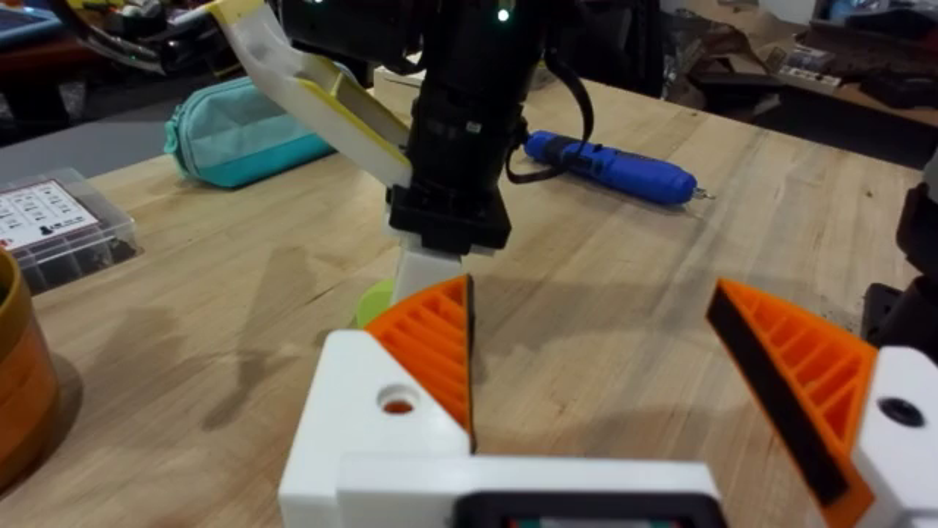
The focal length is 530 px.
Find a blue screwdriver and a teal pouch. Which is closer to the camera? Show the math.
Blue screwdriver: at (608, 165), depth: about 61.1 cm
Teal pouch: at (242, 123), depth: about 54.6 cm
Comparison: 54.6 < 61.1
Closer to the camera: teal pouch
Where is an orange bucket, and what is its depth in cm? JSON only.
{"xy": [22, 383], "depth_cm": 27.5}
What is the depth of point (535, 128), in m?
0.754
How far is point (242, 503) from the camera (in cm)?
29.2
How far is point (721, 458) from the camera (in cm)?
33.8
